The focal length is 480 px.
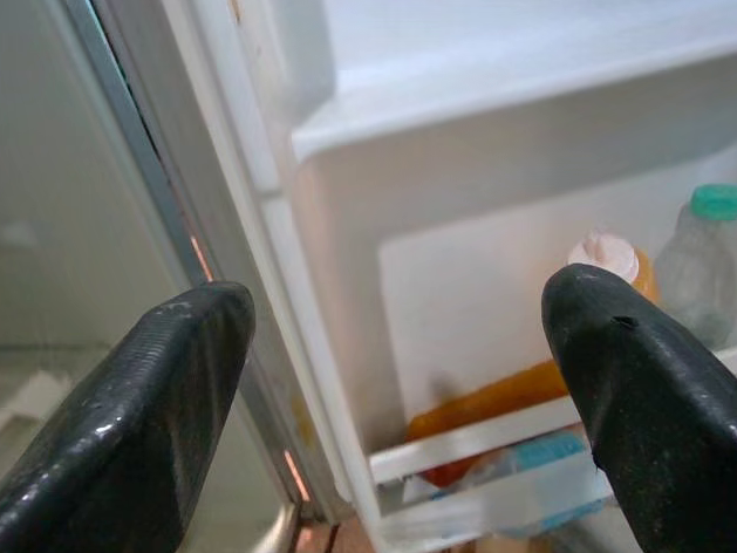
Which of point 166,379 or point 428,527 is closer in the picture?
point 166,379

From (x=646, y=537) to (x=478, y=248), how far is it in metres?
0.283

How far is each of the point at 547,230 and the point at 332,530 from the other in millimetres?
362

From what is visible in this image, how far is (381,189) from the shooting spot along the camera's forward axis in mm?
302

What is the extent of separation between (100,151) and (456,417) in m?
0.322

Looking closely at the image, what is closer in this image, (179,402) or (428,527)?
(179,402)

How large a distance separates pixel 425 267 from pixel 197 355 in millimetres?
280

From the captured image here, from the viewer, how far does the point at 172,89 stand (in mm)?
255

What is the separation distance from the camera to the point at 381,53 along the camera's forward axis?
10.05 inches

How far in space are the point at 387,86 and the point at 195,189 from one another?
0.123m

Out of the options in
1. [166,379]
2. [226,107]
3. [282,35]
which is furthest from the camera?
[282,35]

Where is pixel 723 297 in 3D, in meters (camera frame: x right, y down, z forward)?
(0.284, 0.016, 0.377)

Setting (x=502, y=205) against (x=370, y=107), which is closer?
(x=370, y=107)

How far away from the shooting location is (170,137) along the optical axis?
25.5 centimetres

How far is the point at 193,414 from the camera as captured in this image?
73 mm

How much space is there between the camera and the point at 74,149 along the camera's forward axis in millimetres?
267

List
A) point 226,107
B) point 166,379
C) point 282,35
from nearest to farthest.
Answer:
point 166,379 → point 226,107 → point 282,35

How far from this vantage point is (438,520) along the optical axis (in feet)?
1.139

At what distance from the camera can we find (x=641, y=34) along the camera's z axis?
250 millimetres

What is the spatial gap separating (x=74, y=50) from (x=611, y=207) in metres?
0.347

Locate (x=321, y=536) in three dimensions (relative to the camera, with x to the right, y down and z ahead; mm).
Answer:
(-47, 260, 477)

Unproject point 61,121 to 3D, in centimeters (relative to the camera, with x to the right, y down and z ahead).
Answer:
(-16.6, -8.4, 25.7)

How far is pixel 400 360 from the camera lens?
15.18 inches
